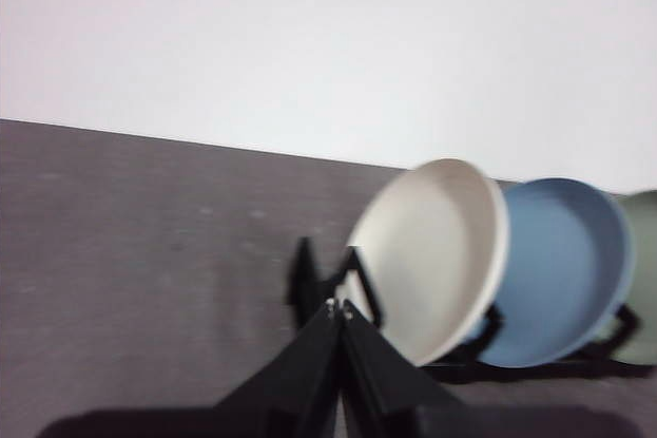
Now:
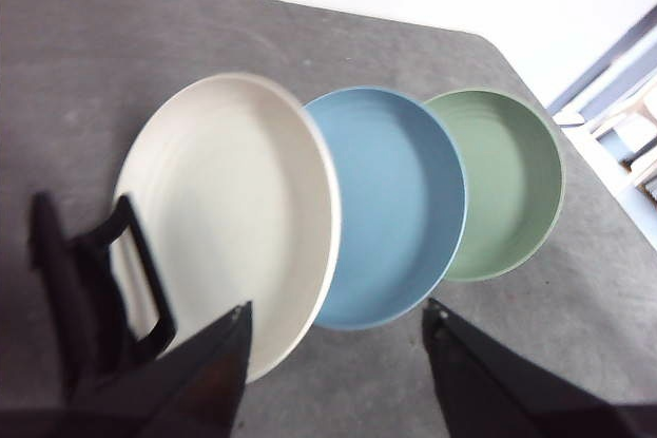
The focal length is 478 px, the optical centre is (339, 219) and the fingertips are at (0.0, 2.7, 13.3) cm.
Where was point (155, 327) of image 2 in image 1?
[374, 320]
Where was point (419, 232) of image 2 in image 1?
[587, 294]
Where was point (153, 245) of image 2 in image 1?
[373, 276]
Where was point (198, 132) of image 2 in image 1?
[407, 207]
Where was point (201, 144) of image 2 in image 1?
[409, 214]
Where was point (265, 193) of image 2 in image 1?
[454, 237]
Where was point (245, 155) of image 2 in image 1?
[439, 215]
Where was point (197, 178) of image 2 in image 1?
[404, 238]
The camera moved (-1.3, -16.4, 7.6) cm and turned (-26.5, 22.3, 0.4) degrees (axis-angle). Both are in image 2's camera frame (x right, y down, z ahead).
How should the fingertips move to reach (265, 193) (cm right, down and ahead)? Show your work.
In image 1: (454, 237)
Lens distortion: small
Corrected for the turn = (454, 237) rotated by (26.5, -22.3, -0.4) degrees = (263, 1)
Disparity in y = 1 − 193 = -192 px
Pixels from centre = 1 − 219 = -218 px
Depth = (focal length × move down − pixels from centre × move ahead) ÷ disparity = (478 × (-16.4) − (-218) × 7.6) ÷ (-192) = (-7839.2 − (-1656.8)) ÷ (-192) = -6182.4 ÷ (-192) = 32.2 cm
Right of the camera = (x − centre x) × depth ÷ focal length = (265 − 339) × 32.2 ÷ 478 = -5.0 cm
Down from the camera = (y − centre y) × depth ÷ focal length = (193 − 219) × 32.2 ÷ 478 = -1.8 cm
Offset = (right, down, depth) − fingertips = (-5.0, -1.8, 32.2) − (0.0, 2.7, 13.3) = (-5.0, -4.5, 18.9) cm
Between the fingers? no
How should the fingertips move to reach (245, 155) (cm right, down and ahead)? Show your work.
In image 1: (439, 215)
Lens distortion: small
Corrected for the turn = (439, 215) rotated by (26.5, -22.3, -0.4) degrees = (247, -27)
Disparity in y = -27 − 155 = -182 px
Pixels from centre = -27 − 219 = -246 px
Depth = (focal length × move down − pixels from centre × move ahead) ÷ disparity = (478 × (-16.4) − (-246) × 7.6) ÷ (-182) = (-7839.2 − (-1869.6)) ÷ (-182) = -5969.6 ÷ (-182) = 32.8 cm
Right of the camera = (x − centre x) × depth ÷ focal length = (245 − 339) × 32.8 ÷ 478 = -6.5 cm
Down from the camera = (y − centre y) × depth ÷ focal length = (155 − 219) × 32.8 ÷ 478 = -4.4 cm
Offset = (right, down, depth) − fingertips = (-6.5, -4.4, 32.8) − (0.0, 2.7, 13.3) = (-6.5, -7.1, 19.5) cm
Between the fingers? no
